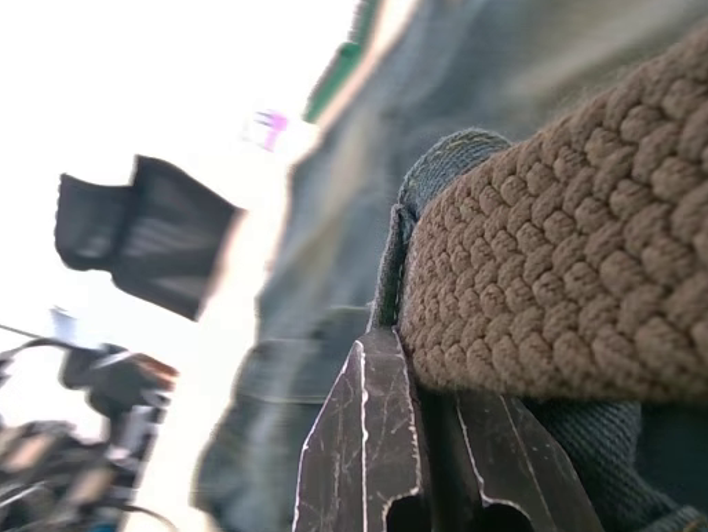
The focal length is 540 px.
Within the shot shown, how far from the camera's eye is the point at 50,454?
275mm

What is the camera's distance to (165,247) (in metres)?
1.185

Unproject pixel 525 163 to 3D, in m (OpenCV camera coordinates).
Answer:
(0.020, -0.012, 0.062)

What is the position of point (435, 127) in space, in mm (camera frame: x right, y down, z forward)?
(42, -70, 275)

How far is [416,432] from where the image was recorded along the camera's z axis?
62 mm

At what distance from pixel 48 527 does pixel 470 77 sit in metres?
0.310

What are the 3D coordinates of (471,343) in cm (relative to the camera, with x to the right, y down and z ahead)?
(1.4, 0.9, 6.3)

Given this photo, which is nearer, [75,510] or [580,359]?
[580,359]

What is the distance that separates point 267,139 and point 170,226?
0.458 metres

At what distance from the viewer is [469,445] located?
6.1 cm

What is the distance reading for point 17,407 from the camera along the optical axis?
0.290 metres

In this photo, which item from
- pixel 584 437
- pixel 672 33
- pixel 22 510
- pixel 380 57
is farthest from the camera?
pixel 380 57

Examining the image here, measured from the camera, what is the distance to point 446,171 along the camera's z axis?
0.112 meters

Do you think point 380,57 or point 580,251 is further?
point 380,57

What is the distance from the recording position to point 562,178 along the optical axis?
0.190 feet

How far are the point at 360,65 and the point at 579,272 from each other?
55.5 centimetres

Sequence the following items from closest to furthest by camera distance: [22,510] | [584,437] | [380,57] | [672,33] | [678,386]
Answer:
1. [678,386]
2. [584,437]
3. [672,33]
4. [22,510]
5. [380,57]

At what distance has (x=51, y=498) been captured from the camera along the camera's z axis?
27.1 cm

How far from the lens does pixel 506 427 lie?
0.064 meters

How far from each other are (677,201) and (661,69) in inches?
0.55

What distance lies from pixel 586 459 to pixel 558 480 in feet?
0.085

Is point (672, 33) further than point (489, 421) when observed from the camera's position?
Yes

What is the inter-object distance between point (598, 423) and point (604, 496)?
0.42 inches
